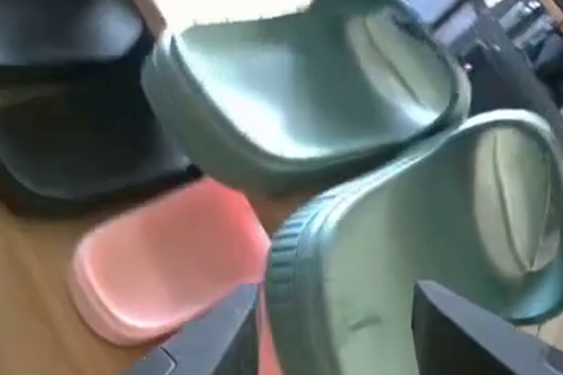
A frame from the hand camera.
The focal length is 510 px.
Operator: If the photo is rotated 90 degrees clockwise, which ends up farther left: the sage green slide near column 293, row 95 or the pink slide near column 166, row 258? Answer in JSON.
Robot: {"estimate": "the pink slide"}
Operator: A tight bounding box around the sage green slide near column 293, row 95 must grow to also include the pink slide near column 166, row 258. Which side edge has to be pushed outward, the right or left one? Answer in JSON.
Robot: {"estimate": "left"}
